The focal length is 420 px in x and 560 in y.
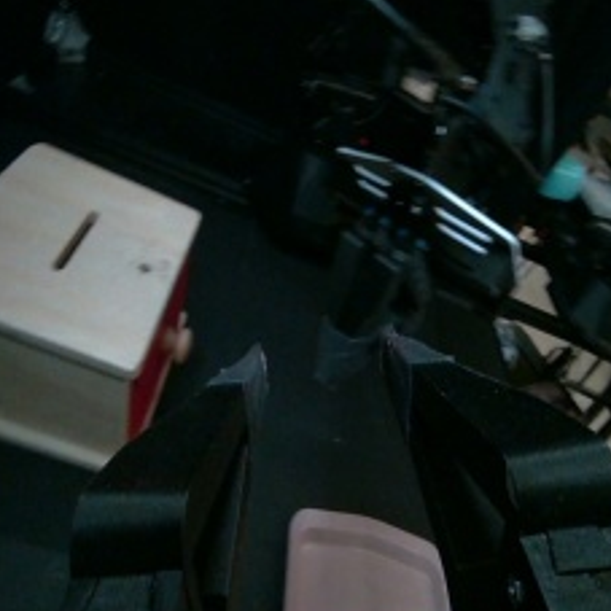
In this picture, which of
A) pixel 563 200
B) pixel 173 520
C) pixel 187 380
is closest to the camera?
pixel 173 520

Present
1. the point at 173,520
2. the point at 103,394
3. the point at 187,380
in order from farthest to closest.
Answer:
the point at 187,380, the point at 103,394, the point at 173,520

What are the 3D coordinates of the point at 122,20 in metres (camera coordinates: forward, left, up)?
(0.666, 0.290, 0.340)

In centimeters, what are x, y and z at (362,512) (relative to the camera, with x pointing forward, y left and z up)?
(40.4, -5.4, -14.9)

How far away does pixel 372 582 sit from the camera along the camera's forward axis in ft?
1.207

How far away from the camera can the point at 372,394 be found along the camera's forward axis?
48.9 centimetres

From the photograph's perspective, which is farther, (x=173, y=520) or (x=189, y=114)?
(x=189, y=114)

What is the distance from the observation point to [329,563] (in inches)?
14.39

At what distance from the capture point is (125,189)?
378 mm

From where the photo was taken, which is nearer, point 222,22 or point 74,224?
point 74,224

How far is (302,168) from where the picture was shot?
57.6 cm

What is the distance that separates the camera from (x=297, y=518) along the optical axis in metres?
0.368

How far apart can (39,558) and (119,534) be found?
11.72 inches

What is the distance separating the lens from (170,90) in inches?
27.43

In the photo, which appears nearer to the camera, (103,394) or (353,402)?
(103,394)

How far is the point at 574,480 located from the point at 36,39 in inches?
28.73

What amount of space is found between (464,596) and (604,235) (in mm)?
776

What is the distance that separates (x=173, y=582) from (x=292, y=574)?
30.2 cm

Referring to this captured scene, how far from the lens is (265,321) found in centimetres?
49.9

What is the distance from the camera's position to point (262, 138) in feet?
2.331

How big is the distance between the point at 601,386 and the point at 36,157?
1.774 m

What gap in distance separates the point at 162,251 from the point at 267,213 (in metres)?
0.249

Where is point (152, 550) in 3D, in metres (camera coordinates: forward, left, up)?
(0.070, 0.025, -0.030)
